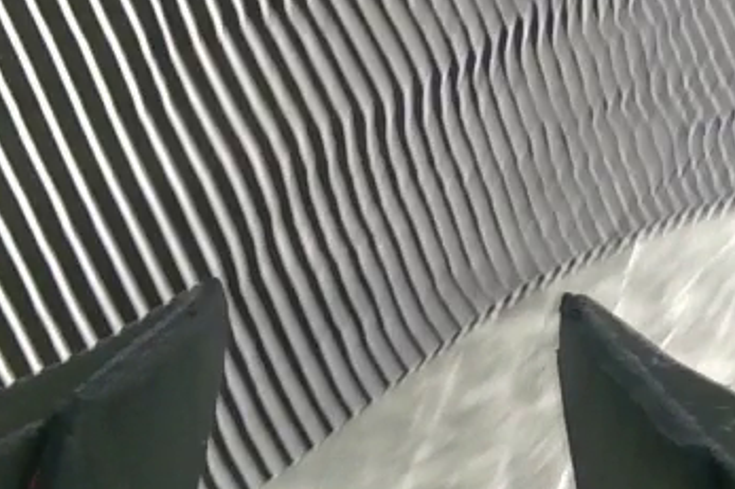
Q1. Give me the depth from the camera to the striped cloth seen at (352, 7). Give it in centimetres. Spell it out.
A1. Thirty-three centimetres

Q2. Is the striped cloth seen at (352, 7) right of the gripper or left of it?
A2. Left

